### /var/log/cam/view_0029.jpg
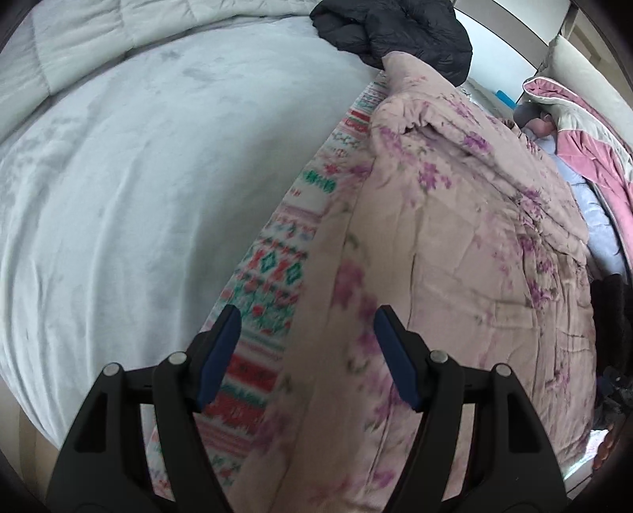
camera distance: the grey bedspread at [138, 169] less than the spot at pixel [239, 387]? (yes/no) No
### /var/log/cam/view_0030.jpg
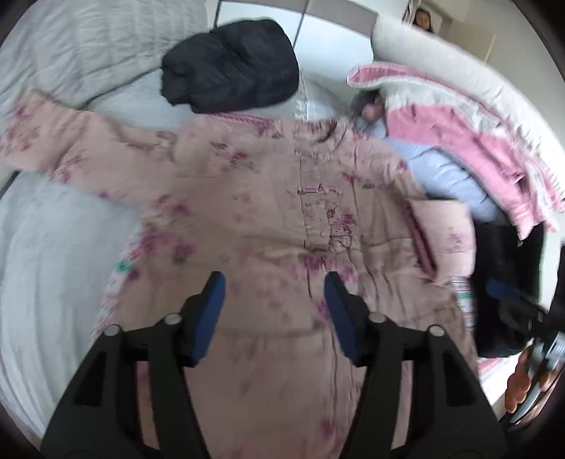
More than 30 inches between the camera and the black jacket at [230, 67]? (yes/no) No
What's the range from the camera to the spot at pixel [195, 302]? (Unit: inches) 3.4
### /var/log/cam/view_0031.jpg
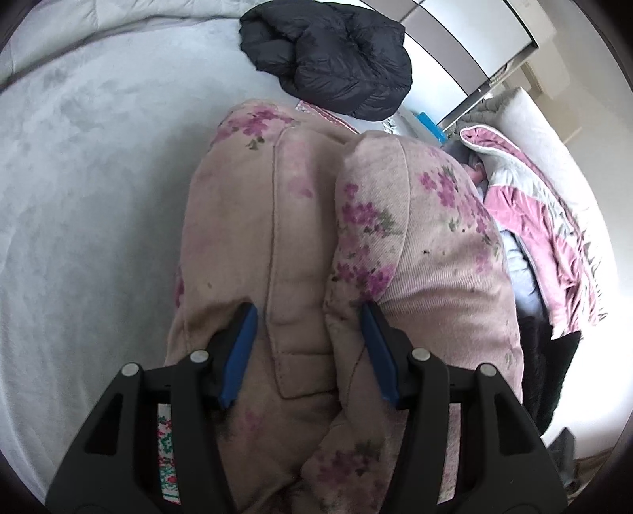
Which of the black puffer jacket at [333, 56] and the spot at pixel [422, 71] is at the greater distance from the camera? spot at pixel [422, 71]
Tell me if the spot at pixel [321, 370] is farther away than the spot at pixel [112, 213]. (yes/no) No
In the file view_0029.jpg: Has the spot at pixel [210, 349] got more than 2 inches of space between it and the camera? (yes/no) Yes
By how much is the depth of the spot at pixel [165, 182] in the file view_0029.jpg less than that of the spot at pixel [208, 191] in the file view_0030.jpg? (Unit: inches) 4.8
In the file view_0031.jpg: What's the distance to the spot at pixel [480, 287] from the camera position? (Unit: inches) 4.1
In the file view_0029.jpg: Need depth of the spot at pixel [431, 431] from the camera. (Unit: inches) 1.7
